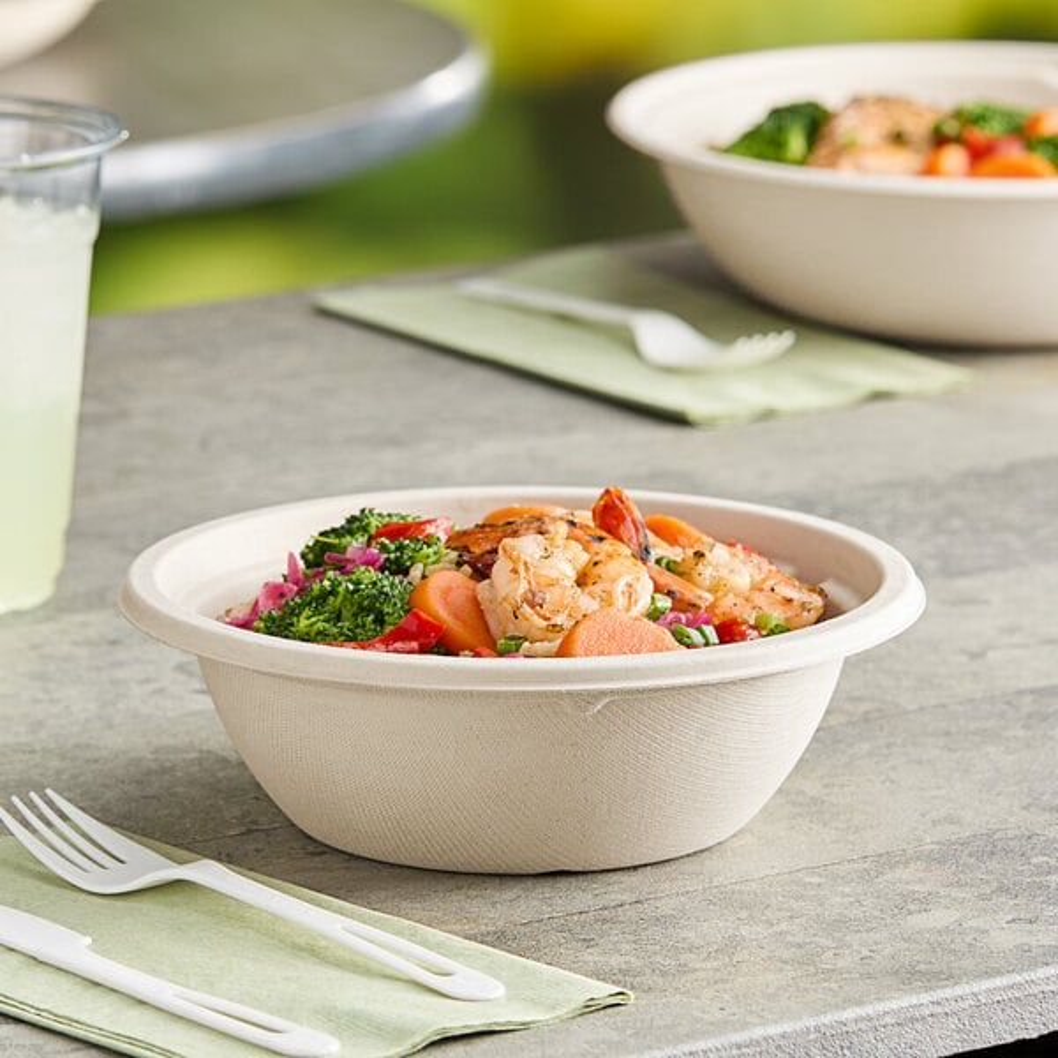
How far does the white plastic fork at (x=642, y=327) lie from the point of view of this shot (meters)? about 1.35 meters
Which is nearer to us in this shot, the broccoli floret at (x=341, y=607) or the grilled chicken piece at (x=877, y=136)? the broccoli floret
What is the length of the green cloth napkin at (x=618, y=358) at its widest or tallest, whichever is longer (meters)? about 0.24 meters
